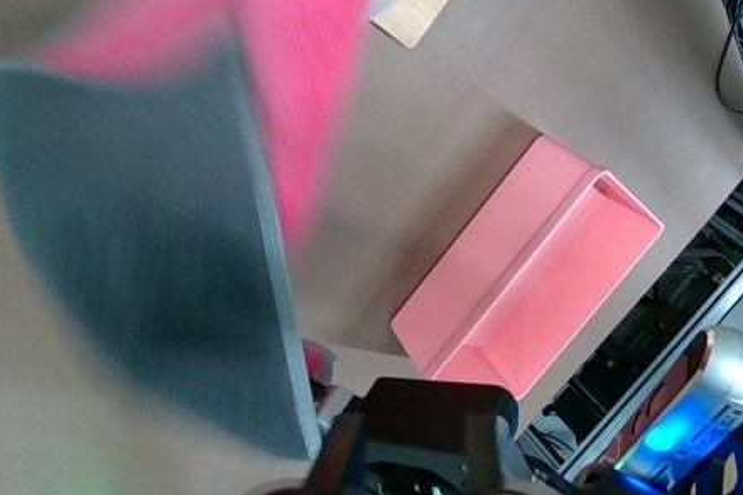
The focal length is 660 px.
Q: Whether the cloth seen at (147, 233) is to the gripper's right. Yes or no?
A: no
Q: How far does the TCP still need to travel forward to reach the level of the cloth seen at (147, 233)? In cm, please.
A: Something like 8.3 centimetres.
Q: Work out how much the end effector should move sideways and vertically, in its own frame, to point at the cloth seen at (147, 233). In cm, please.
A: The gripper should go 10.5 centimetres left and 4.5 centimetres up.
